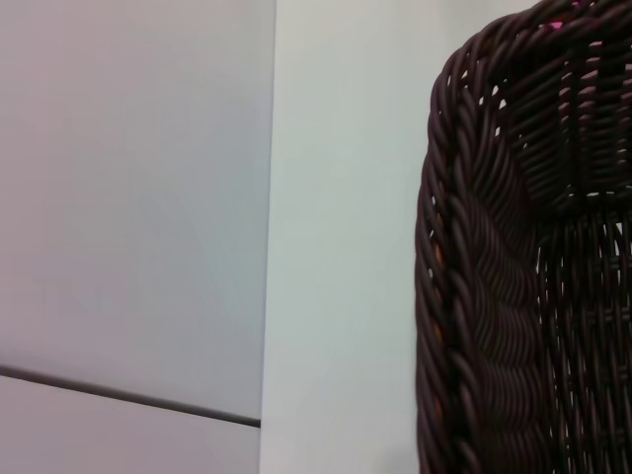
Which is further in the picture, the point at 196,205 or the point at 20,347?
the point at 196,205

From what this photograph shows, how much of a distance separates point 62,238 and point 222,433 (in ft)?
0.43

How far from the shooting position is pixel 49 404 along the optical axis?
0.756 feet

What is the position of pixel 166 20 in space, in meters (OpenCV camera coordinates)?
(-0.074, -0.113, 0.313)

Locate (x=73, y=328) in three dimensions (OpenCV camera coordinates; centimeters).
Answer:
(-9.4, 3.5, 24.1)

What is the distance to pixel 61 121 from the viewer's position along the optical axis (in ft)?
0.83

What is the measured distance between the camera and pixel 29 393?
22.5 cm

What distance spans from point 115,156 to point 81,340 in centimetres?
8.4

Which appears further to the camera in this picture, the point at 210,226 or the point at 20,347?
the point at 210,226

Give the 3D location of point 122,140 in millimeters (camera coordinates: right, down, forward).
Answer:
(-86, -46, 279)

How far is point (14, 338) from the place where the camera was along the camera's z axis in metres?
0.22

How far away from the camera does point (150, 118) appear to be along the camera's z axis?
0.969ft

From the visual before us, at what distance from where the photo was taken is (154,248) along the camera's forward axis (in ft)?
0.93

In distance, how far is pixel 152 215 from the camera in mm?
287

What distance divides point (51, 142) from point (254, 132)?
142 mm

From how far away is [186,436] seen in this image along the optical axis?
0.29 meters

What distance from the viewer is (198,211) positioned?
31.4 cm

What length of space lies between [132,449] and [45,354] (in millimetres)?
61

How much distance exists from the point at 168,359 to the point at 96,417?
4.4cm

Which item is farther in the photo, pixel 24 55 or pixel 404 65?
pixel 404 65
